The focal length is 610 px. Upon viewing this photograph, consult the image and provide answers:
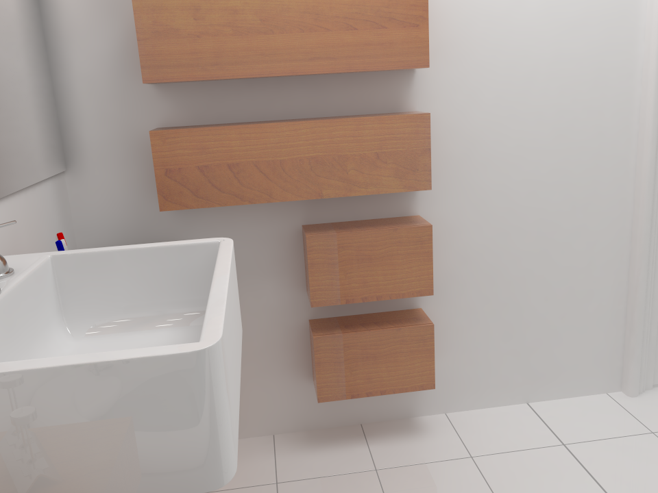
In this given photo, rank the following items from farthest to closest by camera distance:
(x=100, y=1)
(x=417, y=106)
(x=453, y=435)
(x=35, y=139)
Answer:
(x=453, y=435), (x=417, y=106), (x=100, y=1), (x=35, y=139)

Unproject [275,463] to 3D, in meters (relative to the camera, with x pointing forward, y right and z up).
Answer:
(2.12, -0.19, -0.75)

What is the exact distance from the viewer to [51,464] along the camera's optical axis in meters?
0.83

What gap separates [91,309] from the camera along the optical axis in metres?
1.42

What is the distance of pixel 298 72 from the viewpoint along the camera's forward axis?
182 cm

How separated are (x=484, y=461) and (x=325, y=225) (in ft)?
3.16

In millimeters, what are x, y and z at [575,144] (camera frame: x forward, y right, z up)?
(2154, 879, 363)

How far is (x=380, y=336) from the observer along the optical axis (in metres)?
2.07

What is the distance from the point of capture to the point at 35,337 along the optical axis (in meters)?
1.25

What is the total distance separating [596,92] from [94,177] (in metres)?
1.73

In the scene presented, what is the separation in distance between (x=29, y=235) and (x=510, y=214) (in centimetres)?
156

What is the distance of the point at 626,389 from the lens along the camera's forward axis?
7.88 ft

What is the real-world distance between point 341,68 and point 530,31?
70 centimetres

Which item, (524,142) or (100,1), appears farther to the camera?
(524,142)

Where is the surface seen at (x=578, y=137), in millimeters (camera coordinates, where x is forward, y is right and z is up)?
(2149, 887, 389)

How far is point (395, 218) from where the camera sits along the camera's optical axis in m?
2.11

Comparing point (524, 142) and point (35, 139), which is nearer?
point (35, 139)

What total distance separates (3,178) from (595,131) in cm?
188

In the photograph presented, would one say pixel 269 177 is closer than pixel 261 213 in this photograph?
Yes

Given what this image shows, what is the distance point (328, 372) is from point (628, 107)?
1.41 metres

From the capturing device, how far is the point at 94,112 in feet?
6.34

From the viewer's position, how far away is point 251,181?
6.18 ft

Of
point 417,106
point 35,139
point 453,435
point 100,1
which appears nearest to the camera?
point 35,139
